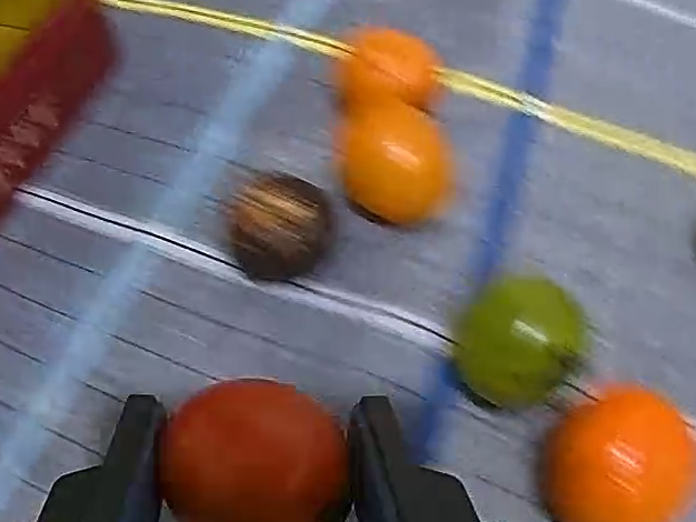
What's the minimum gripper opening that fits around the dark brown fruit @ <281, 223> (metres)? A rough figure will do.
roughly 0.03 metres
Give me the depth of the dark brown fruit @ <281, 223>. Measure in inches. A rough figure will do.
roughly 8 inches
